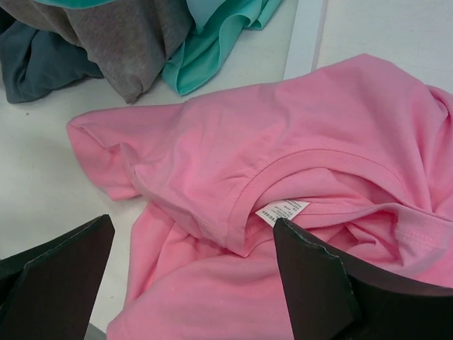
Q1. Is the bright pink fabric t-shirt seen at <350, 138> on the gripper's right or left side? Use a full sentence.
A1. To reach the bright pink fabric t-shirt seen at <350, 138>, the hand has to go right.

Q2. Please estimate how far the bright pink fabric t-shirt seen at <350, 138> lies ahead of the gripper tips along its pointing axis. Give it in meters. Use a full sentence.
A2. Along the gripper's pointing direction, the bright pink fabric t-shirt seen at <350, 138> lies ahead of the fingertips by 0.131 m.

